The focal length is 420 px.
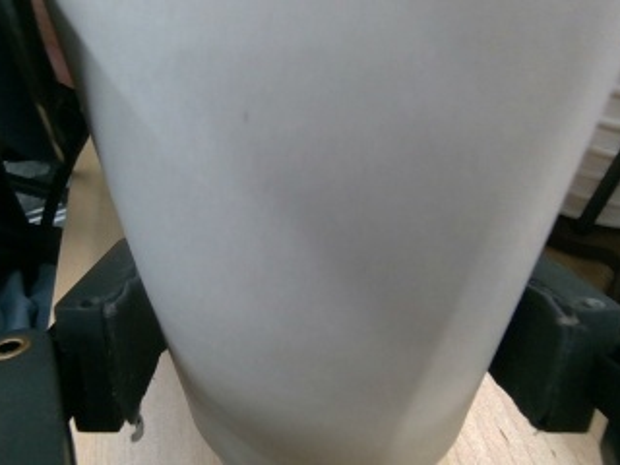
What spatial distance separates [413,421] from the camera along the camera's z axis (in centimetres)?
7.0

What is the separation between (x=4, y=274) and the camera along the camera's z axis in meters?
0.271

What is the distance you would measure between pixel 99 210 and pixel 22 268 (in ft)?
0.218

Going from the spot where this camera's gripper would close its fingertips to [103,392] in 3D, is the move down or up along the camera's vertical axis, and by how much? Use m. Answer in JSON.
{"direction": "down", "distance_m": 0.020}

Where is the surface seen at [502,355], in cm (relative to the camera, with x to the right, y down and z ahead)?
(3.7, 2.4, 8.3)

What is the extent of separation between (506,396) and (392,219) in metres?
0.172

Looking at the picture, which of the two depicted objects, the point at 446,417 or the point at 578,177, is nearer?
the point at 446,417

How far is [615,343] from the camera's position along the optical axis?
72 mm

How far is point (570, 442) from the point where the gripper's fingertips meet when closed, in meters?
0.137

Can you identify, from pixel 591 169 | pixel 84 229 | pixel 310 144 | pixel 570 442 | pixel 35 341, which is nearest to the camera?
pixel 310 144

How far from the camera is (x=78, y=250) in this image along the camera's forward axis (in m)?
0.273

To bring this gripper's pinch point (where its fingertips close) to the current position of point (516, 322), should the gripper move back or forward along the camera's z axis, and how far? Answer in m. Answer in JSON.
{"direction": "back", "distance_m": 0.034}

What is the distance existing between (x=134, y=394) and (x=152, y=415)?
0.144 m

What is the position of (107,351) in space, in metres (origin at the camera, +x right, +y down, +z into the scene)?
(-0.032, 0.019, 0.065)

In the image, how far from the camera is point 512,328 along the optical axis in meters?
0.080

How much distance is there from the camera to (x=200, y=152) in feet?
0.139

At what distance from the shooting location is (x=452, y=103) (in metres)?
0.039

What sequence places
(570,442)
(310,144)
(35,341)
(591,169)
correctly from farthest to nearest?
(591,169) > (570,442) > (35,341) > (310,144)

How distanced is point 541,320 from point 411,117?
2.06 inches

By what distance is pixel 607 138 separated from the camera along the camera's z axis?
18.1 centimetres

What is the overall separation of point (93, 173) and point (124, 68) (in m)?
0.323

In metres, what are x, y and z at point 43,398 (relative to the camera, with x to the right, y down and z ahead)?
(-0.034, 0.021, 0.051)

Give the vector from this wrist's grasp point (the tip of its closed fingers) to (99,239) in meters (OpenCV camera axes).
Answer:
(-0.144, -0.002, 0.164)

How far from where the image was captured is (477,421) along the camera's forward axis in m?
0.178

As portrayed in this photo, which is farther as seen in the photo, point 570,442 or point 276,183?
point 570,442

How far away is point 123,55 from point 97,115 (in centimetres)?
1.1
